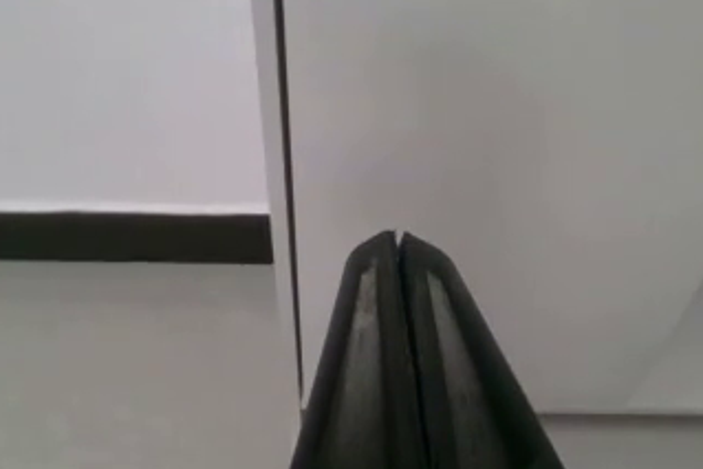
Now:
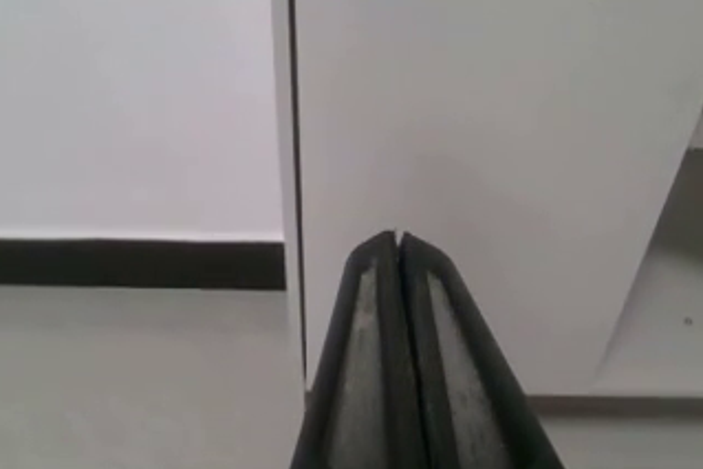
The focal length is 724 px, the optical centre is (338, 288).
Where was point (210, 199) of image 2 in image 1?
[193, 168]
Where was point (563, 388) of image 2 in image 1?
[592, 408]
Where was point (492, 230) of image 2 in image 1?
[522, 253]
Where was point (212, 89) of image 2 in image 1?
[191, 46]
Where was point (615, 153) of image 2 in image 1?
[684, 169]
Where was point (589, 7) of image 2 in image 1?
out of view
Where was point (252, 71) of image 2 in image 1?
[237, 26]
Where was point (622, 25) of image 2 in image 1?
out of view
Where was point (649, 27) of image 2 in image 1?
out of view
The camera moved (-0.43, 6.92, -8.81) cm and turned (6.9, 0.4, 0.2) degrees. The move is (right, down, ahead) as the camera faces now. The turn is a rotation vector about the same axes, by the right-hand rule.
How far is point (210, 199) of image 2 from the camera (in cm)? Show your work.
Match in image 1: (193, 168)
Lens distortion: small
With the camera's turn undone = (193, 168) rotated by (-6.9, -0.4, -0.2) degrees = (189, 257)
Parallax in y = 257 − 199 = 58 px
Pixels from centre = 257 − 288 = -31 px
Depth = (focal length × move down − pixels from centre × move ahead) ÷ parallax = (724 × 6.92 − (-31) × (-8.81)) ÷ 58 = (5010.08 − 273.11) ÷ 58 = 4736.97 ÷ 58 = 81.7 cm
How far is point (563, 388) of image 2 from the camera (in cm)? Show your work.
Match in image 1: (592, 408)
Lens distortion: small
With the camera's turn undone = (592, 408) rotated by (-6.9, -0.4, -0.2) degrees = (594, 499)
Parallax in y = 499 − 388 = 111 px
Pixels from centre = 499 − 288 = 211 px
Depth = (focal length × move down − pixels from centre × move ahead) ÷ parallax = (724 × 6.92 − 211 × (-8.81)) ÷ 111 = (5010.08 − (-1858.91)) ÷ 111 = 6868.99 ÷ 111 = 61.9 cm
